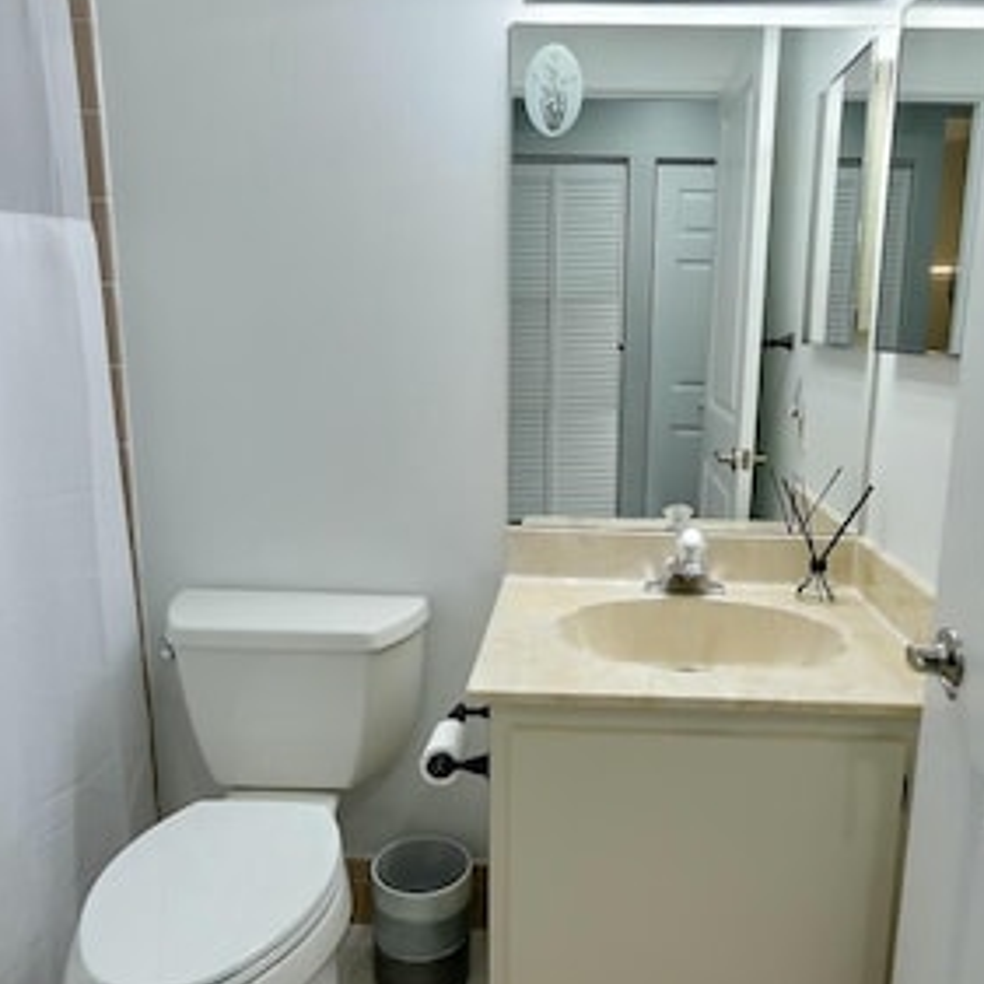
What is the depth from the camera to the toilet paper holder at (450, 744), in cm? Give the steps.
Opposite edges: (455, 705), (455, 780)
Actual size across the line of sight ≈ 11.4 cm
Size in the image = 780 − 705 = 75 px
Focal length ≈ 870 px
Depth = focal length × actual size ÷ size in the image = 870 × 11.4 ÷ 75 = 132.2 cm
